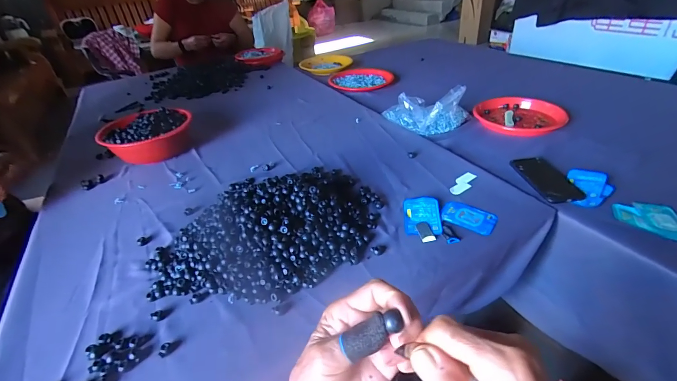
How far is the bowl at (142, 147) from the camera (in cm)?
90.8
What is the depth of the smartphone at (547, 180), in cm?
69.3
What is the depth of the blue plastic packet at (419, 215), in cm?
62.8
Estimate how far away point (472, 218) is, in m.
0.62
